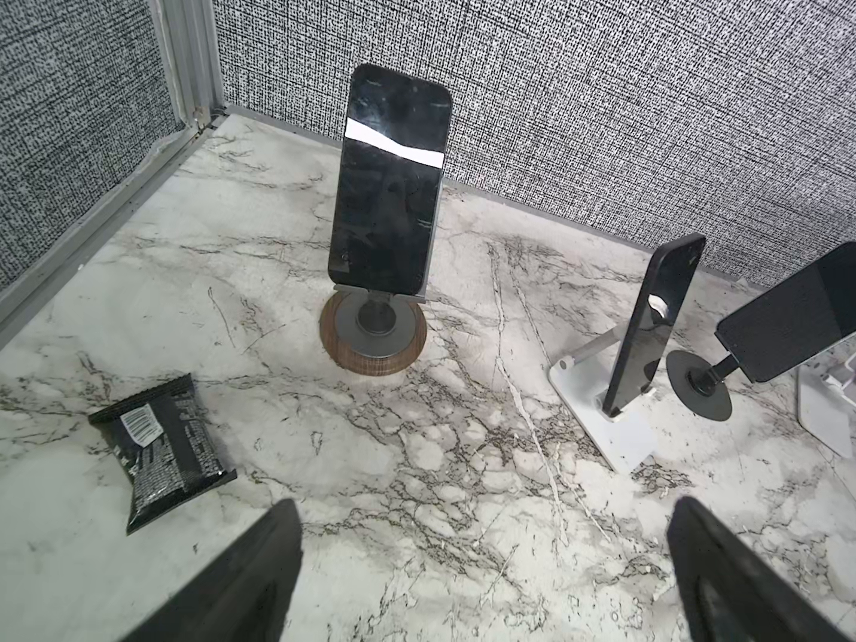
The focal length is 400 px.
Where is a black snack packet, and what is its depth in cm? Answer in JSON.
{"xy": [153, 428], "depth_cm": 24.4}
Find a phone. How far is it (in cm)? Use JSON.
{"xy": [396, 129], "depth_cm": 28.6}
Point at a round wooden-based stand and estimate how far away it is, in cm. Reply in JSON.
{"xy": [389, 344], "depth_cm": 35.0}
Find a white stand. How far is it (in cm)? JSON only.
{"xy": [624, 436], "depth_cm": 37.7}
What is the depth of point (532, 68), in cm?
48.9
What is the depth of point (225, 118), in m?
0.478
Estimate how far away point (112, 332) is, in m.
0.292
